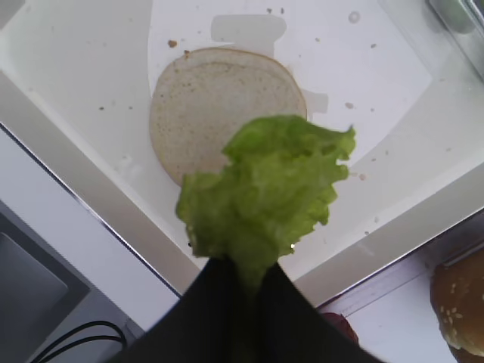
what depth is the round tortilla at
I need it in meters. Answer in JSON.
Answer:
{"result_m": 0.204}
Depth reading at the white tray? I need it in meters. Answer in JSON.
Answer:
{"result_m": 0.215}
